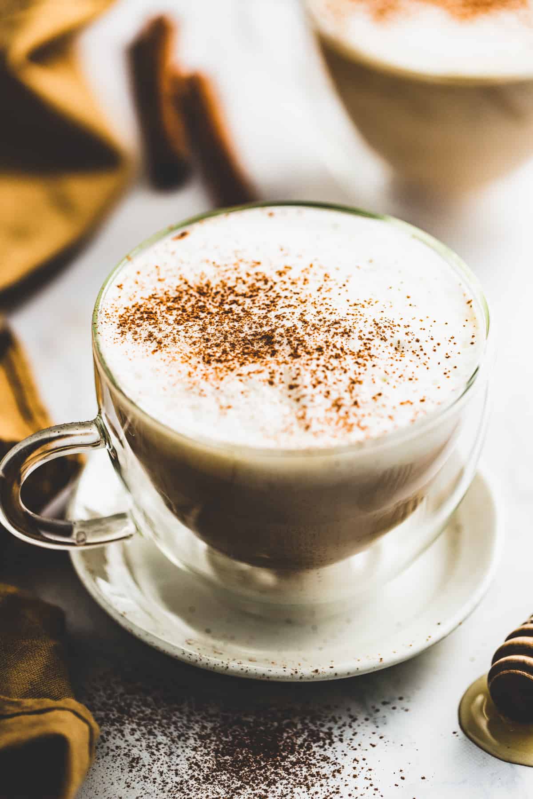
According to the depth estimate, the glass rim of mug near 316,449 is 341 mm from the camera.
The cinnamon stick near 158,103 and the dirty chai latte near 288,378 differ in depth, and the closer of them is the dirty chai latte.
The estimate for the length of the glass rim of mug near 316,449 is 108 mm.
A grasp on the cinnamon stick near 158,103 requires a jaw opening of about 17 mm.
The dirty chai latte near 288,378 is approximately 103 mm in width.
